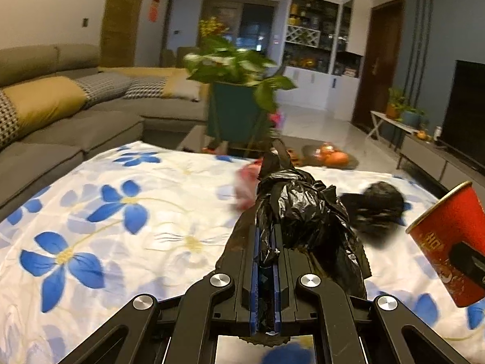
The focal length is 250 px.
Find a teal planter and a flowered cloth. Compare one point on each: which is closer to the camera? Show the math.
Teal planter: at (235, 119), depth ≈ 60.4 cm
Flowered cloth: at (142, 219), depth ≈ 25.5 cm
Depths: 25.5 < 60.4
Closer: flowered cloth
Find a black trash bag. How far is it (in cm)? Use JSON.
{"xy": [375, 211], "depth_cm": 29.6}
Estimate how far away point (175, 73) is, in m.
2.016
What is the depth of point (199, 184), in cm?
37.4
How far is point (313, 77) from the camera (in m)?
4.643
